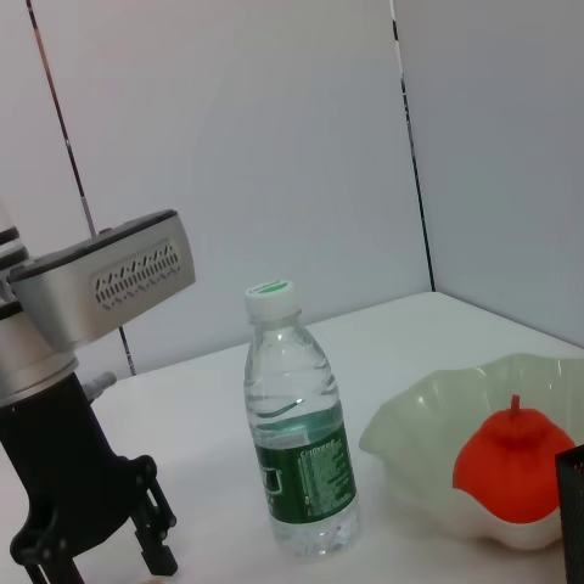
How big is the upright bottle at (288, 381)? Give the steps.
True size ≈ 17.9 cm
Edge pixels: (269, 284), (323, 555)
Size in the image = √((323 − 269)² + (555 − 284)²) = 276 px
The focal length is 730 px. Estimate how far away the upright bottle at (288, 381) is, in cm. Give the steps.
Distance from the camera = focal length × true size ÷ size in the image = 730 × 17.9 ÷ 276 = 47.3 cm
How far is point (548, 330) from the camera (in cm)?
78.4
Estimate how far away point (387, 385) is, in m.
0.727
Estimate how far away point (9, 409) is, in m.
0.365
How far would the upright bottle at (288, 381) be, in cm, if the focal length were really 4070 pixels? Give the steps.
Distance from the camera = focal length × true size ÷ size in the image = 4070 × 17.9 ÷ 276 = 264.0 cm
